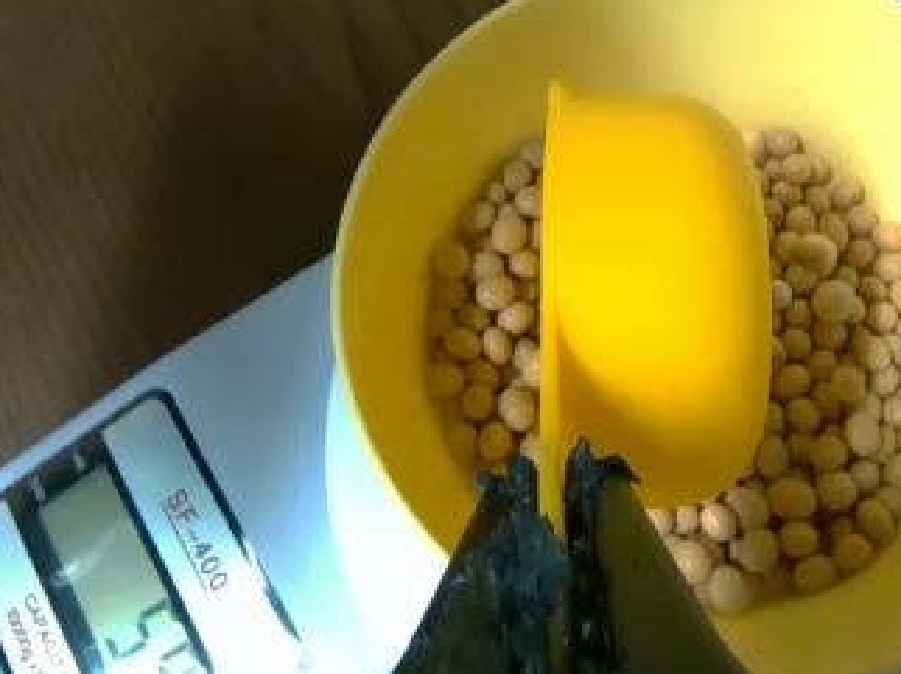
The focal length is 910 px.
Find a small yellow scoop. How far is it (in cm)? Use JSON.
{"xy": [656, 275], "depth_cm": 11.2}
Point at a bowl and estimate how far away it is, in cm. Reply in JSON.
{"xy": [754, 34], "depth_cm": 16.7}
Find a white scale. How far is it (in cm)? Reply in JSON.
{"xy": [188, 566], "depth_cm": 18.6}
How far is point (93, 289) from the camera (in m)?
0.23
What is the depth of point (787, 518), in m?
0.16
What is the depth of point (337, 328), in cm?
13.8
